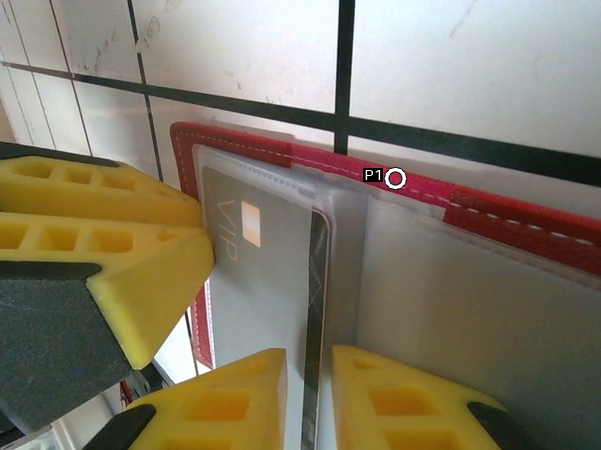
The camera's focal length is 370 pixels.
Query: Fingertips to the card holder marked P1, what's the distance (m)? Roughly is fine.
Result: 0.05 metres
